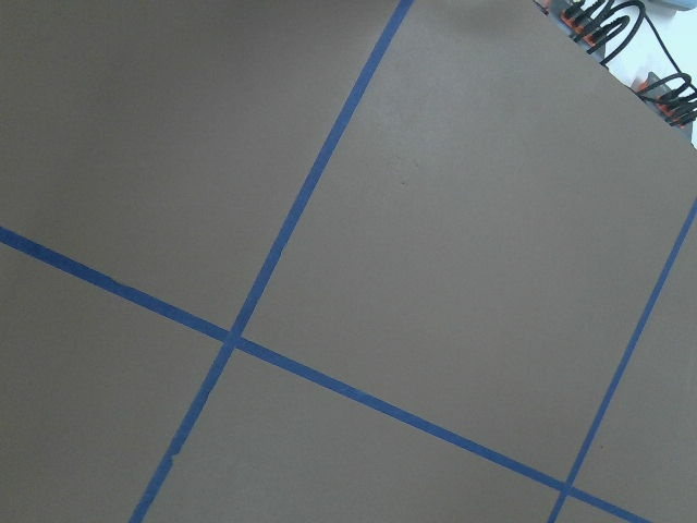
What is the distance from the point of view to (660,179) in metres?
0.549

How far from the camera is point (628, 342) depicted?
551 millimetres

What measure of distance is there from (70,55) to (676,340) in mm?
655

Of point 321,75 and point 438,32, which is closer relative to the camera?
point 321,75

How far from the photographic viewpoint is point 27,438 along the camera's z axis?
36.5cm

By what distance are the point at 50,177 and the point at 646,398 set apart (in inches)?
24.41

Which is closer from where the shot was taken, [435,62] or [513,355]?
[435,62]

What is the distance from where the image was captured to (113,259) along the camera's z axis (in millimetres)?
377

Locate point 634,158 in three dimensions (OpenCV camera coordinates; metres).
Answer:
(0.302, -0.112, 0.535)

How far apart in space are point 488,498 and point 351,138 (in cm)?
37.3

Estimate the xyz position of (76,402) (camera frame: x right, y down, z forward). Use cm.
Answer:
(-20.1, 10.2, 37.4)

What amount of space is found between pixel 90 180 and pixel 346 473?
0.320 metres

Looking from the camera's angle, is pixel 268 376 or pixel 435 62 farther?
pixel 435 62

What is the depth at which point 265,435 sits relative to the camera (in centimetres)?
42.4

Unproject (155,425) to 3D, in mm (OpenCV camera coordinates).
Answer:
(-151, 125, 394)

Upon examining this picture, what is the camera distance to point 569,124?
50.4 centimetres

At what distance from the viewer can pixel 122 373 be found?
0.384m

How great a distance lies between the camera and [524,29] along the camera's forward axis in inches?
18.85

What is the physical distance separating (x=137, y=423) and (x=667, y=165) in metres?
0.582

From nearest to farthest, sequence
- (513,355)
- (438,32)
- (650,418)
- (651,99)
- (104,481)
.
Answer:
(104,481) < (438,32) < (513,355) < (650,418) < (651,99)

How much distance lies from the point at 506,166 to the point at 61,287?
39.3cm

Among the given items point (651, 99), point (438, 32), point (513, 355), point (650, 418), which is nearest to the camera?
point (438, 32)

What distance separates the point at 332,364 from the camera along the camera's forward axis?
43.9cm
